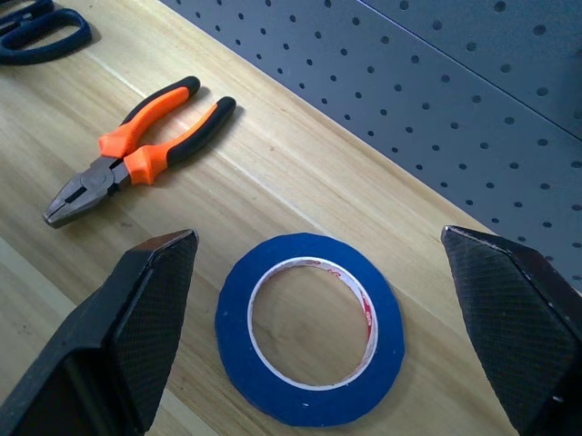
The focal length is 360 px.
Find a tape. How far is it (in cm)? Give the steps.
Pixel: (309, 340)
Edge pixels: (217, 339), (401, 321)
Size in pixels = √((401 - 217)² + (339 - 321)²) = 185 px
Actual size ≈ 11.3 cm
Depth = focal length × actual size / size in pixels = 360 × 11.3 / 185 = 22.0 cm
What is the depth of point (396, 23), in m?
0.226
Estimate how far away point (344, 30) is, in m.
0.252
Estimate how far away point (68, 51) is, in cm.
28.7
